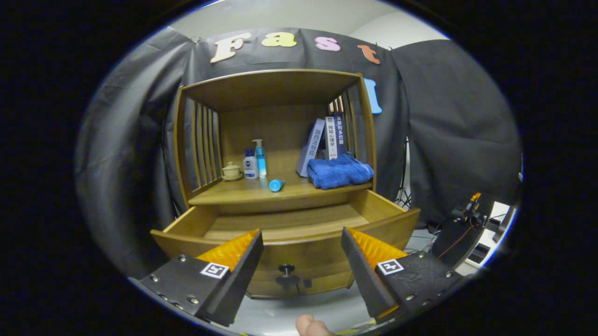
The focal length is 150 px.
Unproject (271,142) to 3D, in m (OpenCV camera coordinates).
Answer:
(-0.141, -0.167, 0.670)

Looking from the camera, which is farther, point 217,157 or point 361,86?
point 217,157

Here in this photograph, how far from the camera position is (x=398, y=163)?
0.98 m

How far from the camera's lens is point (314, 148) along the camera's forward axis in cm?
54.1

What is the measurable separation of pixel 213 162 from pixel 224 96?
0.31 m

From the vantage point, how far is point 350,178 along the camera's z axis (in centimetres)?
40.4

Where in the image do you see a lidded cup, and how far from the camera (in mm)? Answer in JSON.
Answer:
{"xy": [231, 171], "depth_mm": 567}

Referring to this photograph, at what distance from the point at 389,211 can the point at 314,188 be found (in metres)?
0.21

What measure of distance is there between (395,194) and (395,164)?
0.961 ft

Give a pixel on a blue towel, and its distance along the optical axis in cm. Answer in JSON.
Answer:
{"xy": [338, 172], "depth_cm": 40.2}

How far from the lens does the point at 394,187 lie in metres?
1.03

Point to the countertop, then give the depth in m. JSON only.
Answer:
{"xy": [243, 193], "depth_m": 0.414}

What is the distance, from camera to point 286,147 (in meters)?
0.68

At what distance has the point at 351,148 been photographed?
55.6 centimetres

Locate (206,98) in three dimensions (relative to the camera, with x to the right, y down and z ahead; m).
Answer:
(-0.366, -0.331, 0.425)

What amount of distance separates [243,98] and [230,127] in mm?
178

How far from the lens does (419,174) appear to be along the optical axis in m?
0.95

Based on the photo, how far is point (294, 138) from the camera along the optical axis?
68.4 cm

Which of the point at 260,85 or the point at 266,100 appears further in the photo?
the point at 266,100

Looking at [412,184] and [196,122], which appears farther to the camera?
[412,184]
